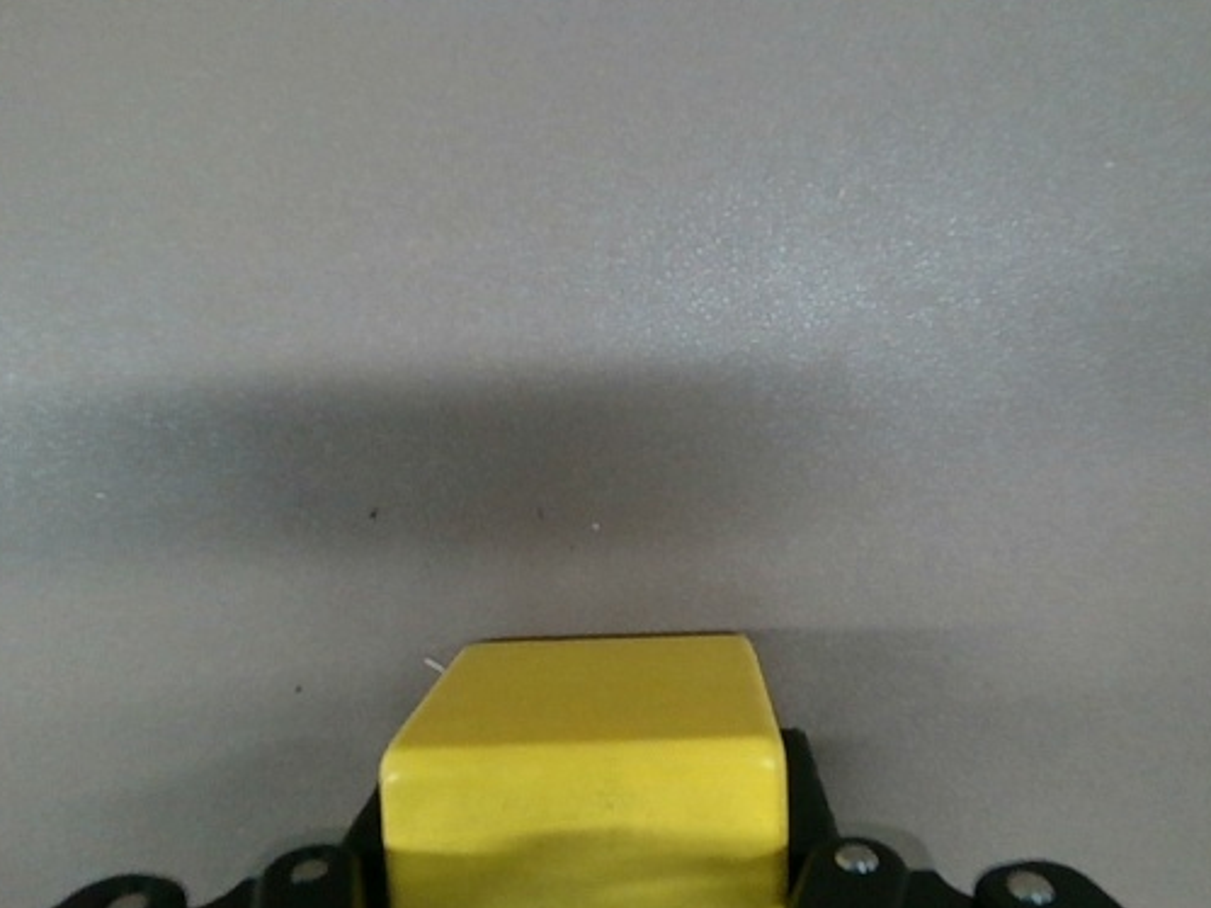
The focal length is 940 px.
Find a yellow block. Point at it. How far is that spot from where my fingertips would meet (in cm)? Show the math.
Where the fingertips would meet: at (606, 775), depth ~ 16.4 cm
Yellow block: at (583, 792), depth ~ 11.6 cm
Ahead = object depth - fingertip depth = 11.6 - 16.4 = -4.8 cm
Right of the fingertips ~ 0.0 cm
Down from the fingertips ~ -1.5 cm
Total distance = sqrt(ahead**2 + right**2 + down**2) = sqrt((-4.8)**2 + 0.0**2 + (-1.5)**2) = 5.0 cm
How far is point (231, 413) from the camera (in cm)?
15.4
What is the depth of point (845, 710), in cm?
15.8
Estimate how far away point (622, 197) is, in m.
0.152
